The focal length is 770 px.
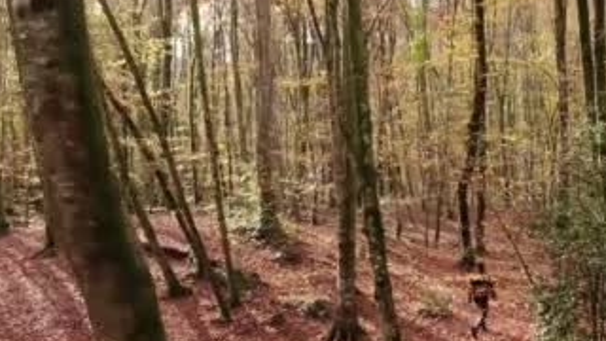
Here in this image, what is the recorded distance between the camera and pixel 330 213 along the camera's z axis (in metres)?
25.9

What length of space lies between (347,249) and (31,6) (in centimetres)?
807

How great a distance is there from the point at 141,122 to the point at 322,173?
7.09 metres

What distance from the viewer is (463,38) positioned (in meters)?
18.2

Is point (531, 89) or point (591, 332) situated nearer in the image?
point (591, 332)

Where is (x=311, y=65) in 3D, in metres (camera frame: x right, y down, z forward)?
(0.30, -3.60, 26.50)

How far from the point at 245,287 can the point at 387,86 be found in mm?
9279

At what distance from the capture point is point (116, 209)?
2.37 m

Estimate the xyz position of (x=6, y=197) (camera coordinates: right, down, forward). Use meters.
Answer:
(-9.12, 0.85, 24.20)

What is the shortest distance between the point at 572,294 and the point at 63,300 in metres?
7.90

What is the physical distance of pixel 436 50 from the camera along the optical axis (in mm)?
25224

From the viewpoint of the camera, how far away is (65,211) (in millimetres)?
2310

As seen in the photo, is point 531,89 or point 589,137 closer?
point 589,137

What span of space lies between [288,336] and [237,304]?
1.31 metres

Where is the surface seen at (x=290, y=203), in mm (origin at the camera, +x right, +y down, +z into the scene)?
(-345, 955, 22323)

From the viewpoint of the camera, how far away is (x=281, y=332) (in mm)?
11592

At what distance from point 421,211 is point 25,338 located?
2073 cm

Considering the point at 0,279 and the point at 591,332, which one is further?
the point at 0,279

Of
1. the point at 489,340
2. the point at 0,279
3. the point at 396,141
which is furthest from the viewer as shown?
the point at 396,141

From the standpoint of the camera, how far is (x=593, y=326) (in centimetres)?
853

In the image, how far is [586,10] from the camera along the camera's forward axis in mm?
11072

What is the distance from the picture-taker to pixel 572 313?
28.1 ft

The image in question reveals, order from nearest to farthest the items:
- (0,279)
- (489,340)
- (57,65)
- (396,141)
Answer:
(57,65), (489,340), (0,279), (396,141)
